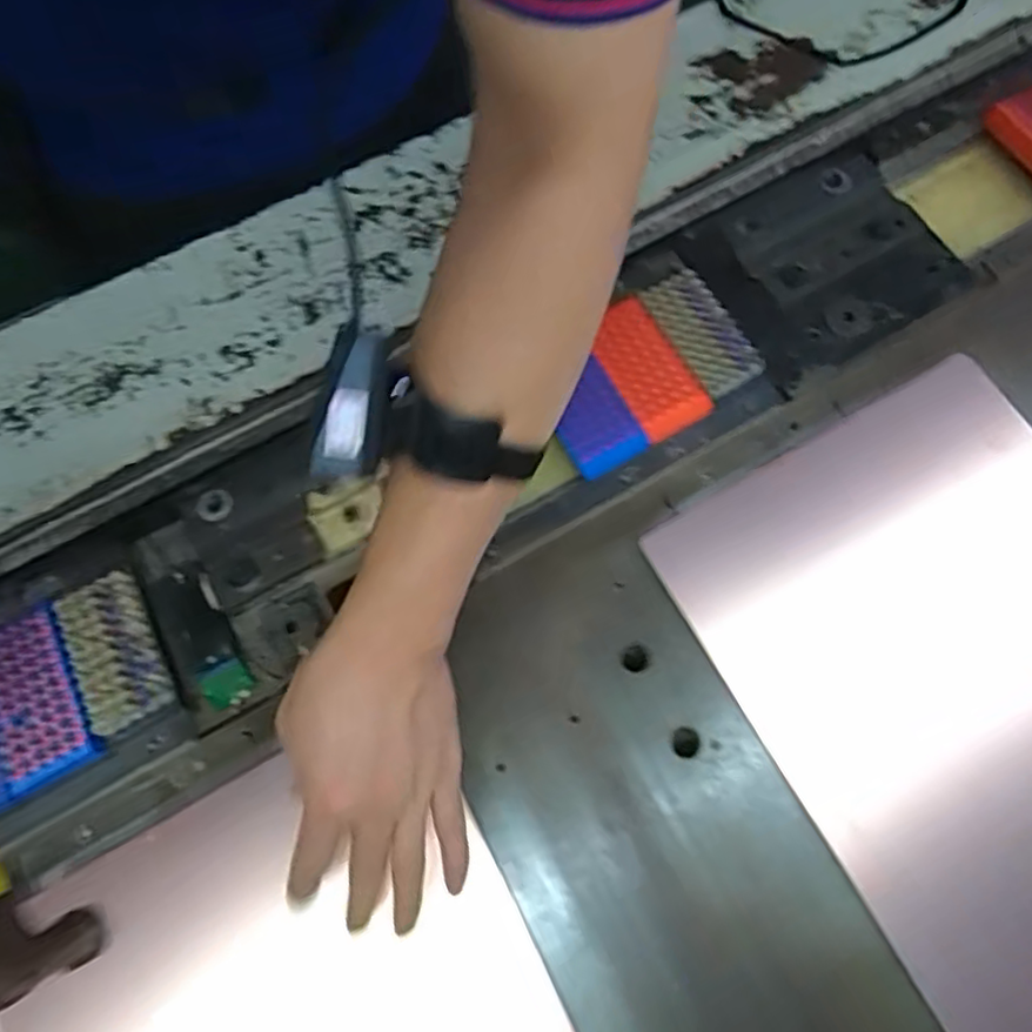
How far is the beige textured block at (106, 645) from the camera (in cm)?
48.9
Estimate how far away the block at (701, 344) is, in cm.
55.6
